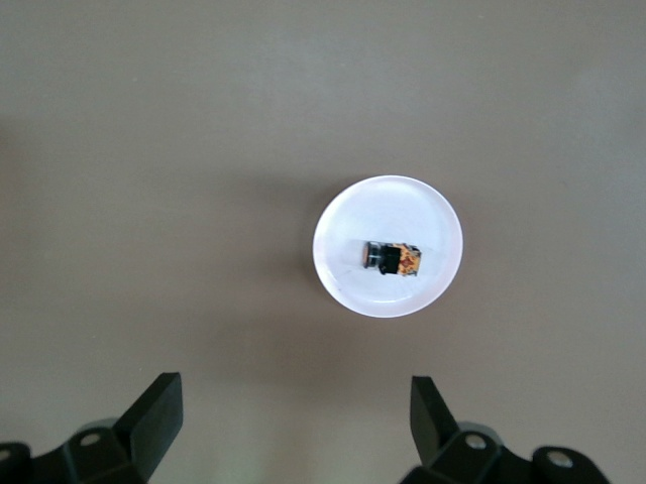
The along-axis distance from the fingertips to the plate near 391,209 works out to 32.9 cm.
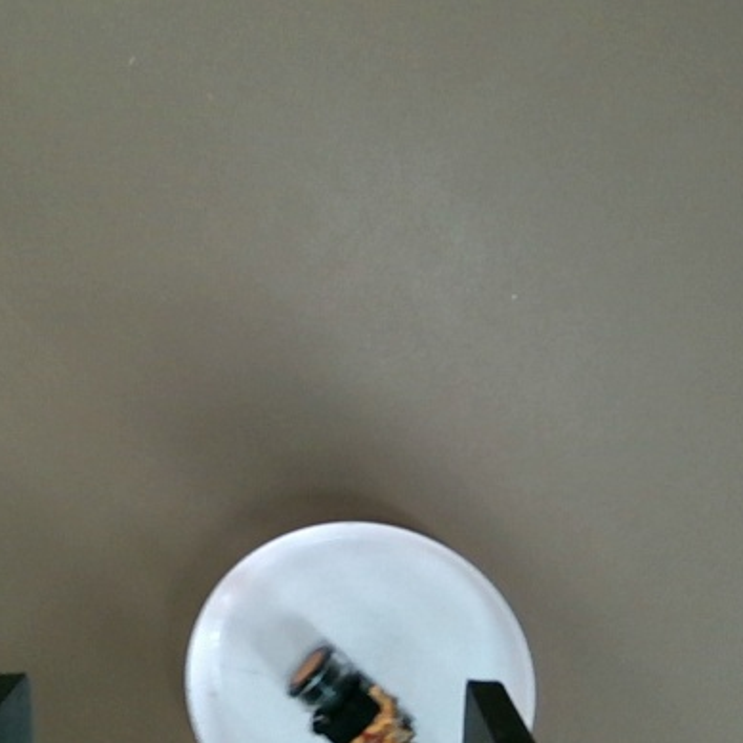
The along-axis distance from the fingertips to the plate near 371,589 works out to 23.1 cm.
